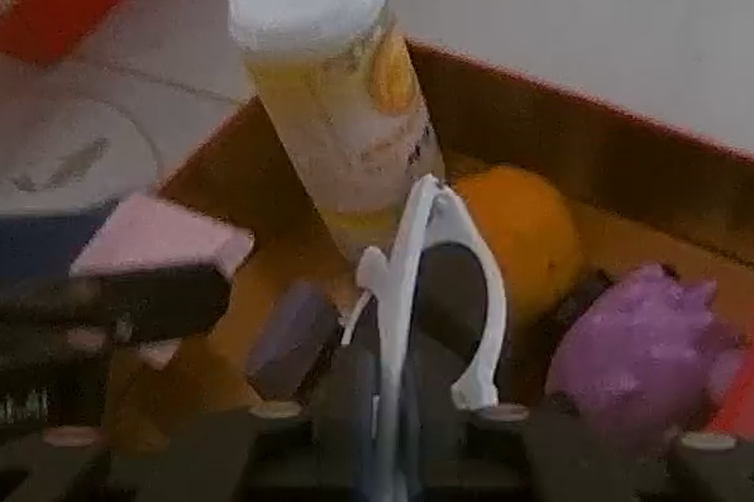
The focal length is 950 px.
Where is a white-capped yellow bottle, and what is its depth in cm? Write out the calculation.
Position in the image: (315, 30)
Opposite edges: (274, 125), (411, 61)
Apparent span = √((411 - 274)² + (125 - 61)²) = 151 px
Real span ≈ 4.2 cm
Distance from the camera = focal length × real span / apparent span = 950 × 4.2 / 151 = 26.4 cm
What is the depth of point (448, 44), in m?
0.398
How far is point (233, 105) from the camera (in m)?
0.411
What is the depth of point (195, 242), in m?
0.239
